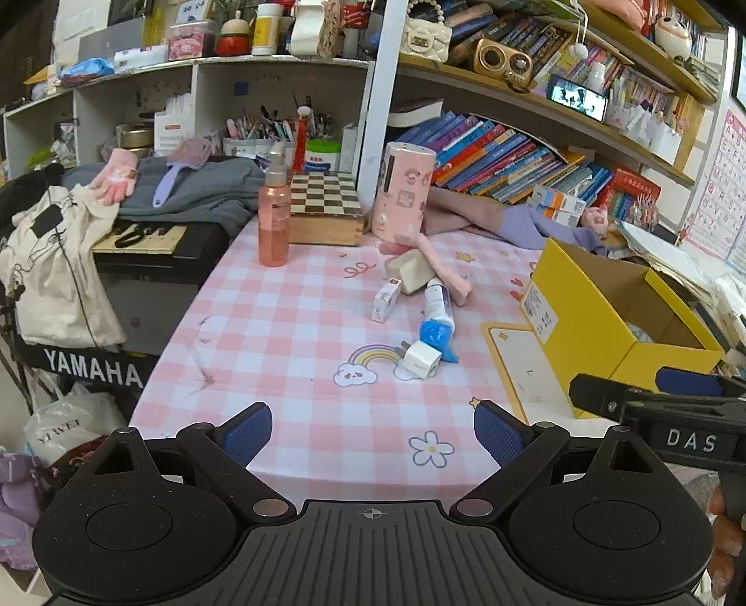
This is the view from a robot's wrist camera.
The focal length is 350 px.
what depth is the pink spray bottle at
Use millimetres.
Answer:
427
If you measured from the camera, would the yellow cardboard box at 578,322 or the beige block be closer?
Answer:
yellow cardboard box
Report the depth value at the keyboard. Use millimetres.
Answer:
452
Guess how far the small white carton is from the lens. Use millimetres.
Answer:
399
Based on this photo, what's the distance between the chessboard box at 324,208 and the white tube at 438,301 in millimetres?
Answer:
262
